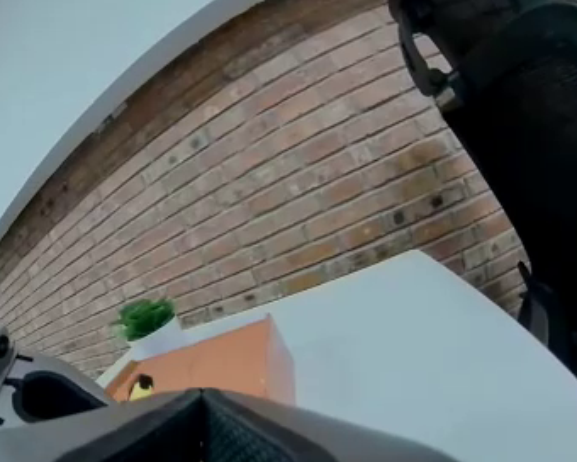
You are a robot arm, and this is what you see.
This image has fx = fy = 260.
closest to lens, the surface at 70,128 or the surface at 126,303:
The surface at 70,128
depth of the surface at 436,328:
11.7 in
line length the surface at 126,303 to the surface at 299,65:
37.2 in
